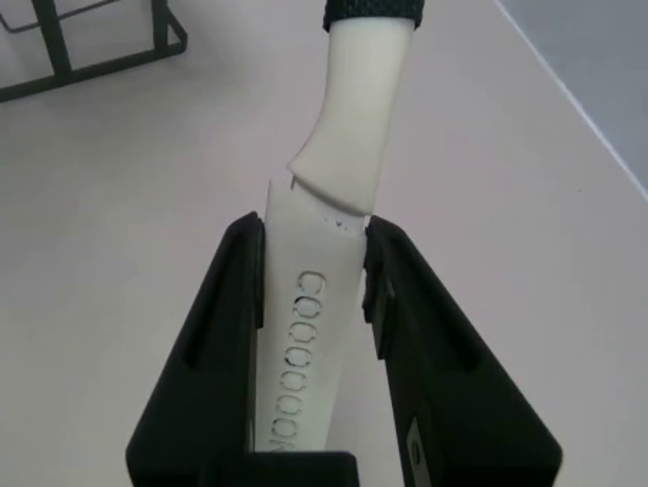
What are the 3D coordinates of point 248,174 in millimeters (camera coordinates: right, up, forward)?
(-53, 49, 324)

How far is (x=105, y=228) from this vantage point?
0.276 meters

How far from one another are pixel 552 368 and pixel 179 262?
0.275m

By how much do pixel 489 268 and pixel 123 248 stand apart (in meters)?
0.265

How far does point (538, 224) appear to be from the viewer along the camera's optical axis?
1.322 feet

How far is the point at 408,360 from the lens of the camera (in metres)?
0.089

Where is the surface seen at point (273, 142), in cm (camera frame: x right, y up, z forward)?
(-3.7, 7.4, 34.1)

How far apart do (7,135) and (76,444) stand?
0.641 ft

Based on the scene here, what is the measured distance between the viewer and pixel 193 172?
1.019ft

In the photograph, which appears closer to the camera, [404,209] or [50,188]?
[50,188]

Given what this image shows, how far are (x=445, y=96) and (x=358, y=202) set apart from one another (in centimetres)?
34.8

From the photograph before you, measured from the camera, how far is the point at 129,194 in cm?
29.0

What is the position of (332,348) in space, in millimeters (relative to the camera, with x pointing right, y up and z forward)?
(2, -29, 130)

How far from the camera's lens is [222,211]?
12.05 inches

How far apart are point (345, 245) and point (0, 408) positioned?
0.217m

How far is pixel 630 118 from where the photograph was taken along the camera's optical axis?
45.8cm

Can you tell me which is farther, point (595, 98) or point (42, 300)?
point (595, 98)

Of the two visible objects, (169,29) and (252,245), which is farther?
(169,29)

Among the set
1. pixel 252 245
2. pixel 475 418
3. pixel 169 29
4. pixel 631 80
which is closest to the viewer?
pixel 475 418

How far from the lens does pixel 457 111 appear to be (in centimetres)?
42.3

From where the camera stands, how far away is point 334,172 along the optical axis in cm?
11.0

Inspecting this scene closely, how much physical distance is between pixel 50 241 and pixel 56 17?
140 mm

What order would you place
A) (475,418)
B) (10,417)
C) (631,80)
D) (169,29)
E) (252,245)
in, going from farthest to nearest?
1. (631,80)
2. (169,29)
3. (10,417)
4. (252,245)
5. (475,418)
